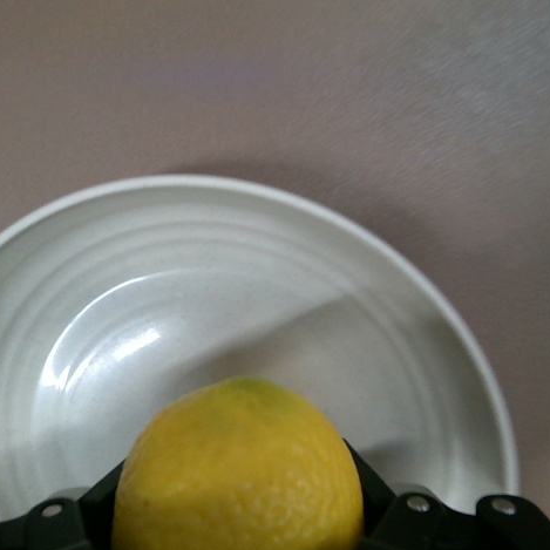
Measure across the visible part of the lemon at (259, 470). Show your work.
Physical size ≈ 5.5 cm
Edge pixels: (123, 470), (355, 470)
Size in pixels = 355 - 123 = 232 px
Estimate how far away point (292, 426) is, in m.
0.107
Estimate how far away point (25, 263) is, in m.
0.139
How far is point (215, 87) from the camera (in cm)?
14.2
